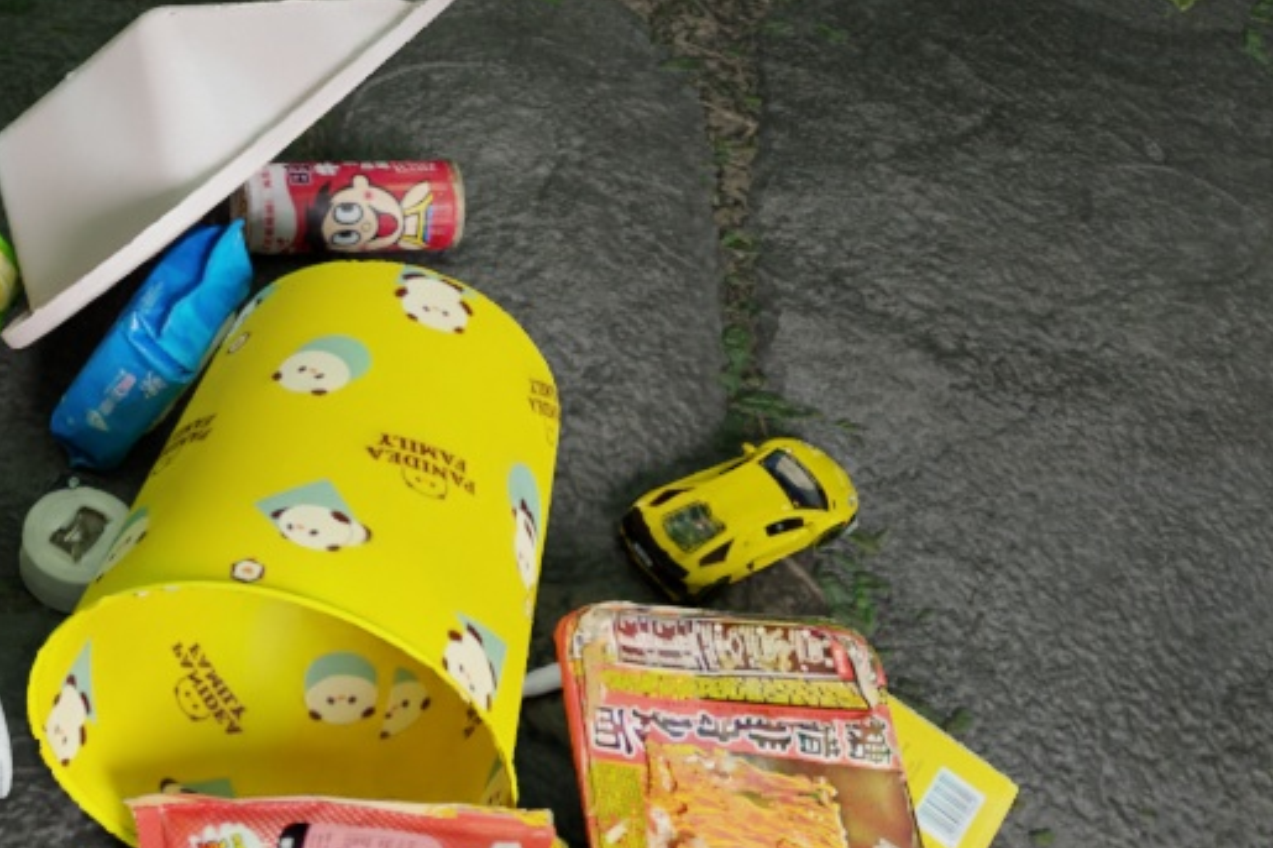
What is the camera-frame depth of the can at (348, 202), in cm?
135.5
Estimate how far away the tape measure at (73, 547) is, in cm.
119.8
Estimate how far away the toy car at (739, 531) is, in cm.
128.2
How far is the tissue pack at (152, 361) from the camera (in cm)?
120.9
